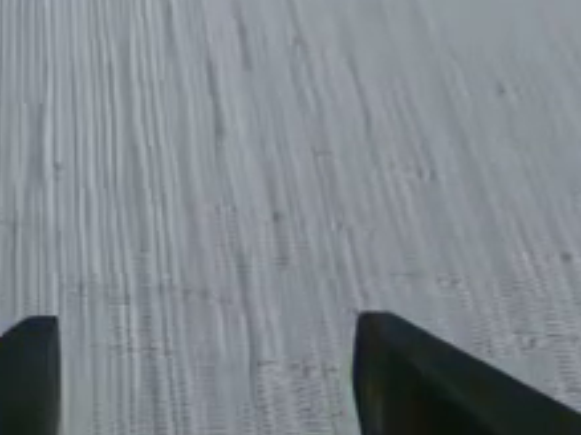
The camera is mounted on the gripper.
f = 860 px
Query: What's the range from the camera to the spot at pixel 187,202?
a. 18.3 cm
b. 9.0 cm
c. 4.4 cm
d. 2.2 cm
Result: a. 18.3 cm
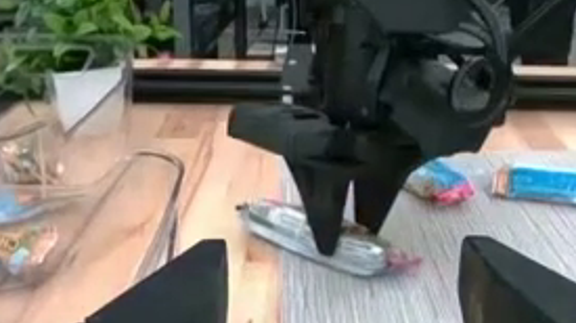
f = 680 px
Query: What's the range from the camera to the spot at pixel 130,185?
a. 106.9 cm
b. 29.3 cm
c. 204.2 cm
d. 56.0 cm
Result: d. 56.0 cm
